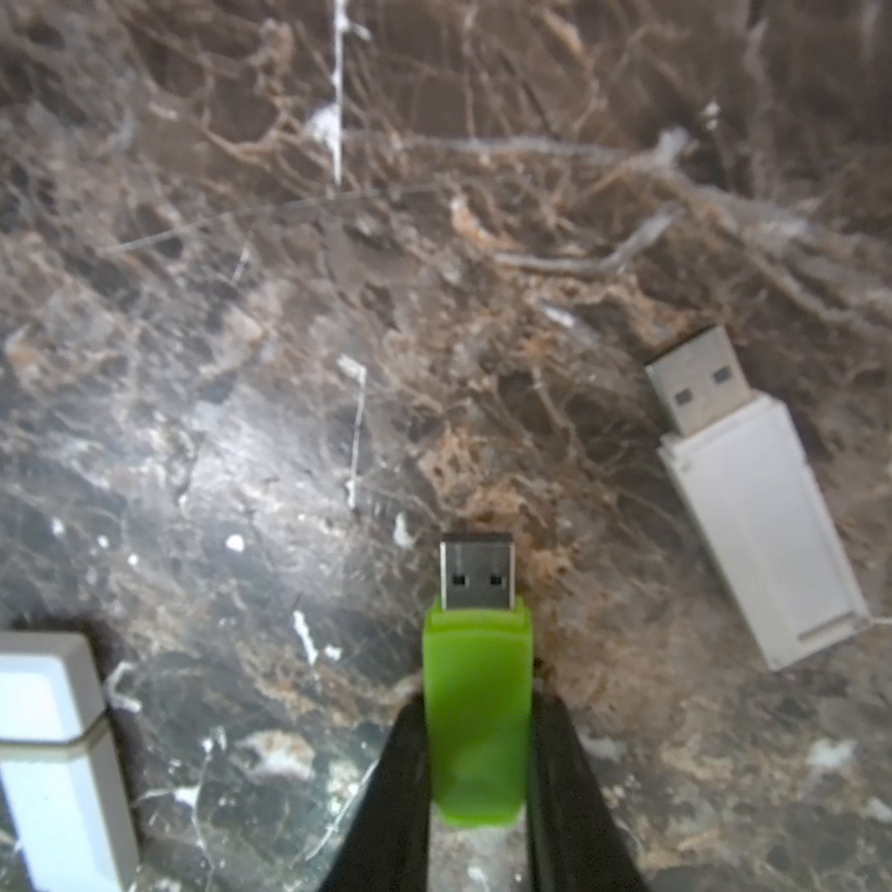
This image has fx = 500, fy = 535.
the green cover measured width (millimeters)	18
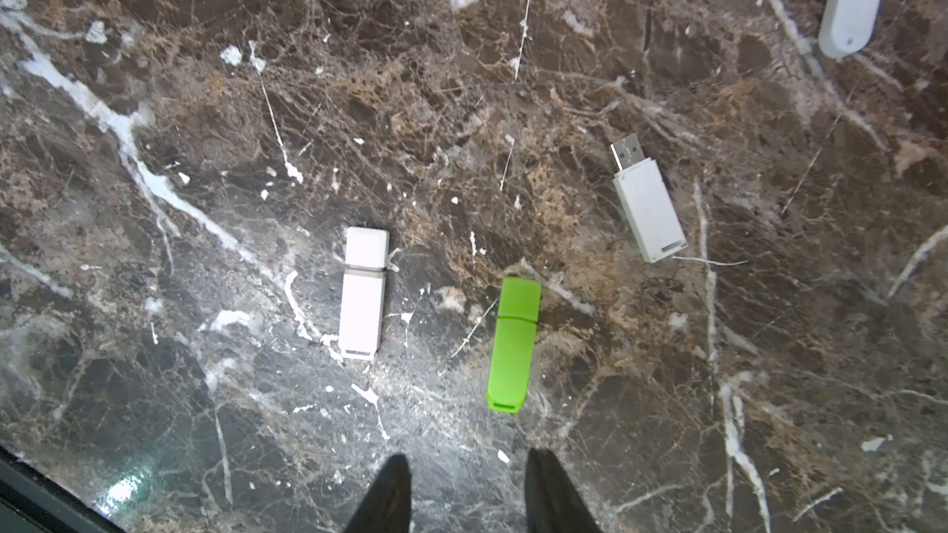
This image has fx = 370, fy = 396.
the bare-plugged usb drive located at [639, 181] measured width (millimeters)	20
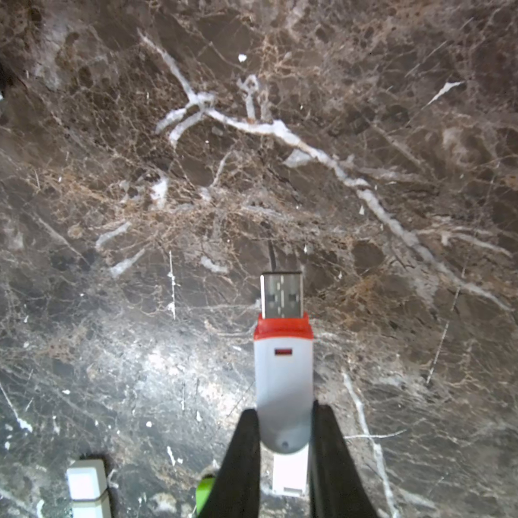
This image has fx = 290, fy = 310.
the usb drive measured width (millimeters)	17
